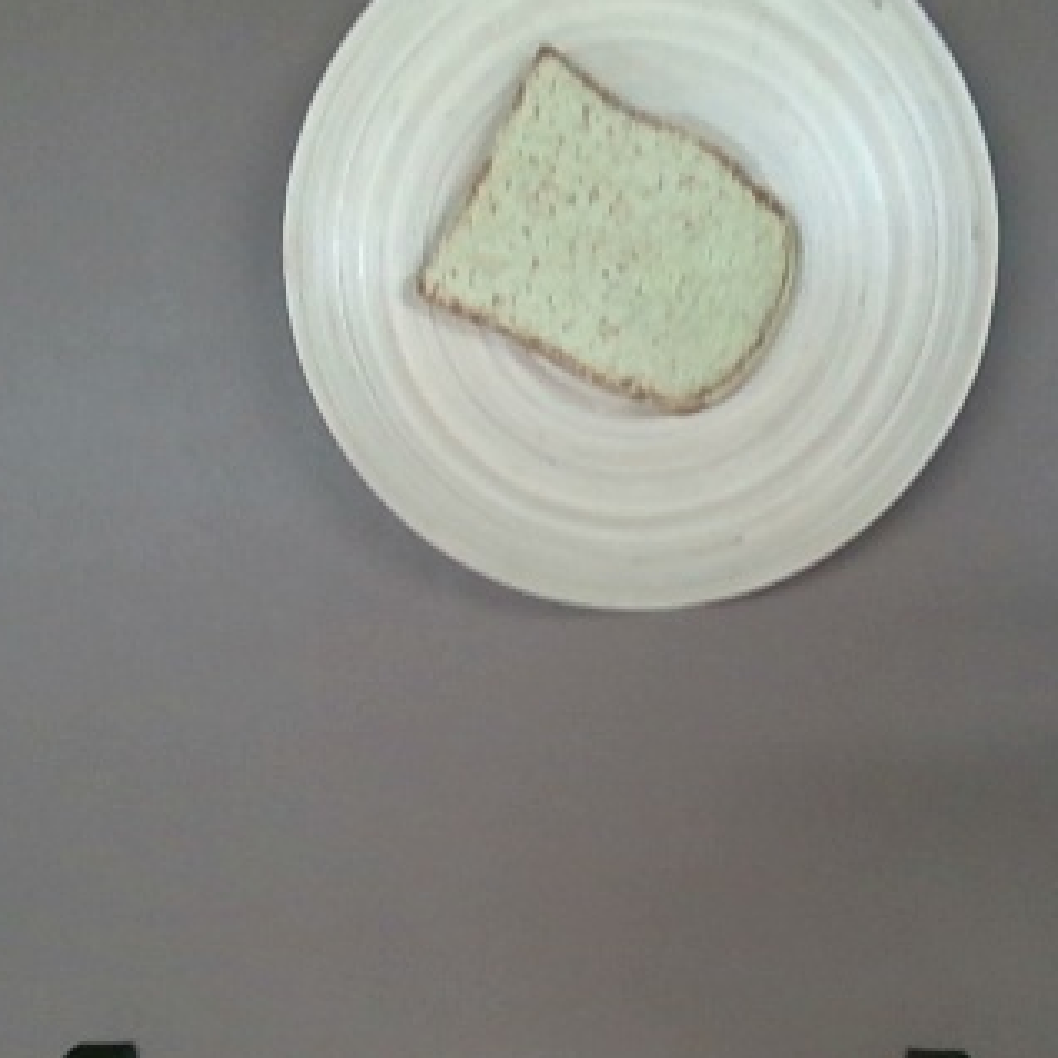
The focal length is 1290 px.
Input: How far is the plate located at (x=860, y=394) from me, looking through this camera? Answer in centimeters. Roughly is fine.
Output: 57 cm.
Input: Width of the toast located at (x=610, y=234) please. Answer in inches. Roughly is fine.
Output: 6 in.
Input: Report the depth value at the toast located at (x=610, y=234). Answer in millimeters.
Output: 557 mm.
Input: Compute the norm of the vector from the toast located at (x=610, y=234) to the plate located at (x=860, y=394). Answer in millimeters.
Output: 129 mm.
